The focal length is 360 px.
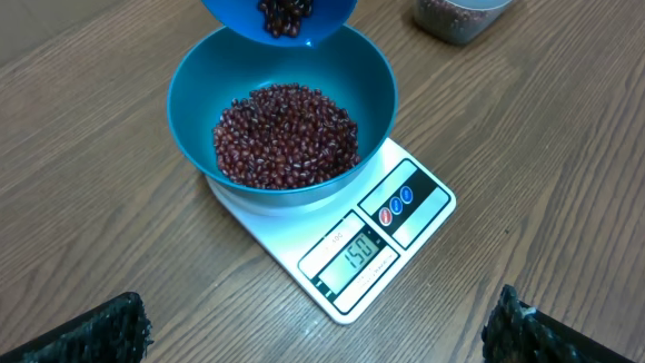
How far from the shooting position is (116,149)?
36.4cm

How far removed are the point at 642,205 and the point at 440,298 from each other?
22.0 cm

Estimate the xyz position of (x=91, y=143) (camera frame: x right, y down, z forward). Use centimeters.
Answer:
(-23.6, -3.9, 36.7)

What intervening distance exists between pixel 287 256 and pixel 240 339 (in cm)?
7.3

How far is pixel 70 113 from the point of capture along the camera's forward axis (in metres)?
0.386

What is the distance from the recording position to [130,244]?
31.7cm

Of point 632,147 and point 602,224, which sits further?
point 632,147

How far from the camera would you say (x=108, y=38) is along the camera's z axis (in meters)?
0.439

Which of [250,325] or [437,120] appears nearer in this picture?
[250,325]

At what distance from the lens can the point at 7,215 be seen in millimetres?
330

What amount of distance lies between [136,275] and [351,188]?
7.79 inches

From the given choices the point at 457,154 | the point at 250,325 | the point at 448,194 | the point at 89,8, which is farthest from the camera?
the point at 89,8

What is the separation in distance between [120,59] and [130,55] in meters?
0.012

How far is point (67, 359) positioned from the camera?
6.8 cm

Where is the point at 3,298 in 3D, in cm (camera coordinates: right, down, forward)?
(-26.3, 9.7, 29.5)

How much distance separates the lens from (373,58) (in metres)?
0.290

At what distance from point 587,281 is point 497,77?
9.08 inches

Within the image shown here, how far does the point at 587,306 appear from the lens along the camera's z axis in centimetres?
29.2

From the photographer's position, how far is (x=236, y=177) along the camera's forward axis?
0.290 meters

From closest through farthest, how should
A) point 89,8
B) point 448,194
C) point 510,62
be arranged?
point 448,194, point 510,62, point 89,8

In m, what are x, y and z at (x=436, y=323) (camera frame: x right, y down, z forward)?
(0.091, 0.113, 0.286)

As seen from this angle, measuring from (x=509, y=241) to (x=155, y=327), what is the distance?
308 mm
